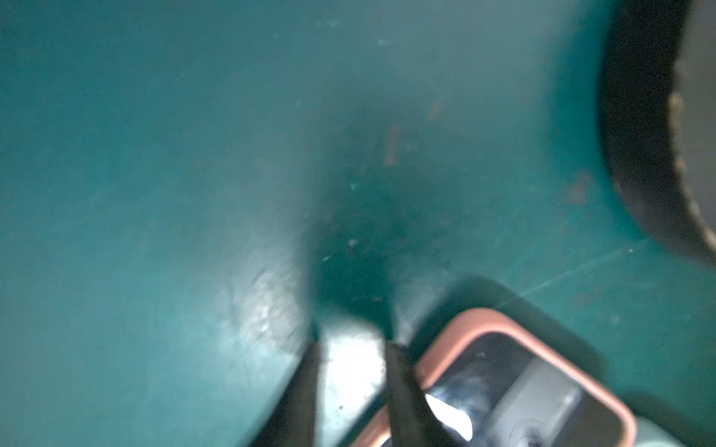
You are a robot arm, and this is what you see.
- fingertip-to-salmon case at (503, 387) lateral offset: right 5.4 cm
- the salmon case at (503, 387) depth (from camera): 9.1 cm
